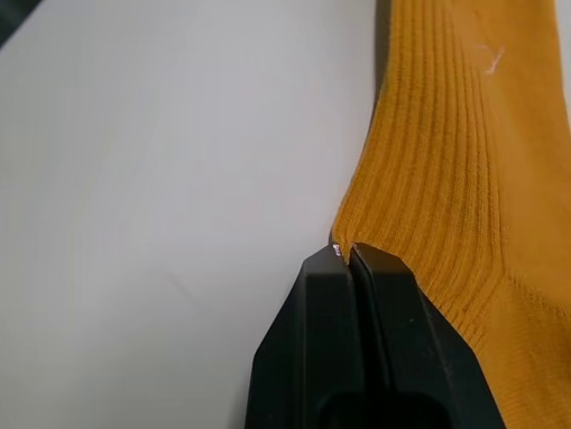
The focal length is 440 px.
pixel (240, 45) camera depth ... 11cm
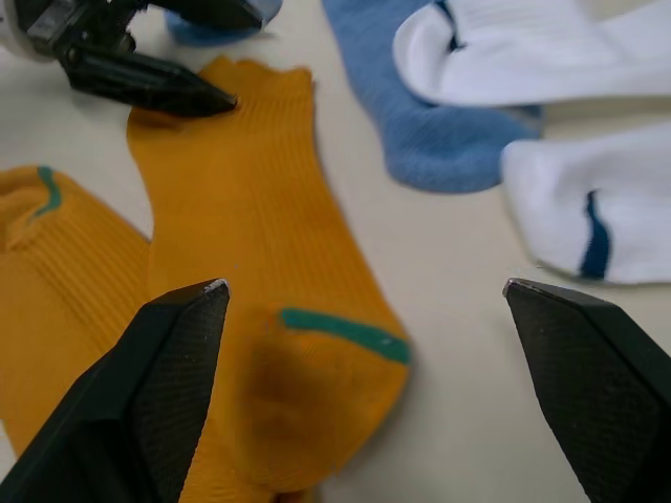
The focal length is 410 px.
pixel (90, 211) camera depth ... 18cm
